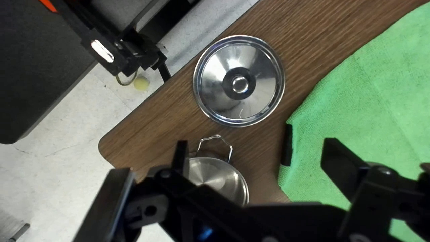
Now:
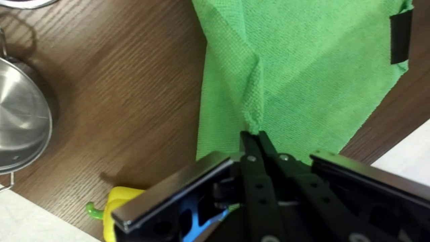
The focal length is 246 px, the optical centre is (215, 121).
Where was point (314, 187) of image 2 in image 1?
on the gripper
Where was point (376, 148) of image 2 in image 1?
out of view
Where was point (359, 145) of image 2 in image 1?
out of view
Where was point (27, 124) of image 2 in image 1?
hidden
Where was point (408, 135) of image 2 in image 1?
out of view
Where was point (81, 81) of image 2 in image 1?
[255, 172]
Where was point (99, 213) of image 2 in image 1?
out of view
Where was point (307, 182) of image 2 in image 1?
on the gripper
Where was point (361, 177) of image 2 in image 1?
on the gripper
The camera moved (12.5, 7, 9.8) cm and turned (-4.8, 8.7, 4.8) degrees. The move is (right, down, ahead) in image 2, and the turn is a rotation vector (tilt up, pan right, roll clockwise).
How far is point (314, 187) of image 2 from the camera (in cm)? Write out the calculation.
Same point in image 1: it moves with the camera, so can't triangulate
Estimated depth ≈ 9.7 cm
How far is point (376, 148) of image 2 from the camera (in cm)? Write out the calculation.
Same point in image 1: out of view, so can't triangulate
Estimated depth ≈ 30.5 cm
